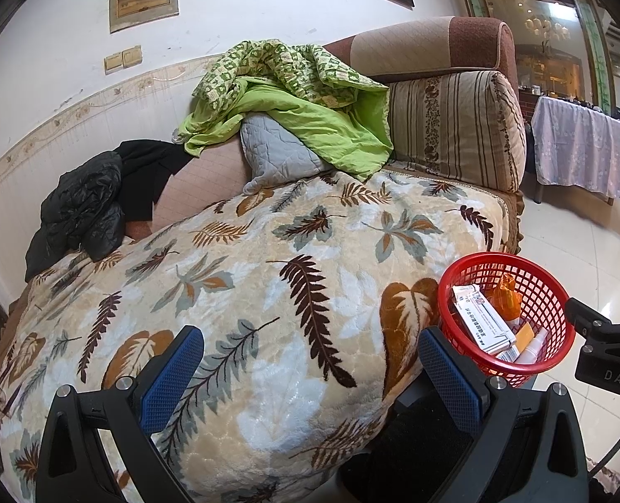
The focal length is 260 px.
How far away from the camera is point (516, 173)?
47.1 cm

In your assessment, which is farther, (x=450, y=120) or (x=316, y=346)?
(x=450, y=120)

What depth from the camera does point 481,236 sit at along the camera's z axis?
39.8 cm

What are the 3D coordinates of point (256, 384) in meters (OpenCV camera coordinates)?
(-0.055, 0.137, 0.232)

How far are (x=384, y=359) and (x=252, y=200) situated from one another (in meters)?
0.59

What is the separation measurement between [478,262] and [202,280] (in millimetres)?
446

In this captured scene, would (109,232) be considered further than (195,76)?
No

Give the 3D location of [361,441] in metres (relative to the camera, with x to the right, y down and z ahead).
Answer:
(0.079, 0.291, 0.306)

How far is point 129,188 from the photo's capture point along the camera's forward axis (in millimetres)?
656

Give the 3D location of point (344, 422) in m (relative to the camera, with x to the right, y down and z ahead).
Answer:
(0.039, 0.195, 0.241)

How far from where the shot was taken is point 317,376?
241 millimetres

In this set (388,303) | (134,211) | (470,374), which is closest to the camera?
(470,374)

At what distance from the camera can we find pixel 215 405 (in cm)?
21.1

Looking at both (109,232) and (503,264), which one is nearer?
(503,264)

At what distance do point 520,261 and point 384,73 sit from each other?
76.7 cm

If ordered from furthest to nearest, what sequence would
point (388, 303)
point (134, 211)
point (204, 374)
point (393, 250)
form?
point (134, 211), point (393, 250), point (388, 303), point (204, 374)

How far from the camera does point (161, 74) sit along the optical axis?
0.74 metres

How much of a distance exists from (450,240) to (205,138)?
2.658ft

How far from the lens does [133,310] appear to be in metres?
0.36

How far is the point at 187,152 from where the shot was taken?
762 mm

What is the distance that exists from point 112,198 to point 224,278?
551 millimetres

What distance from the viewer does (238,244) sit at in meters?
0.50

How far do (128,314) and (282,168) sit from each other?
1.893 feet
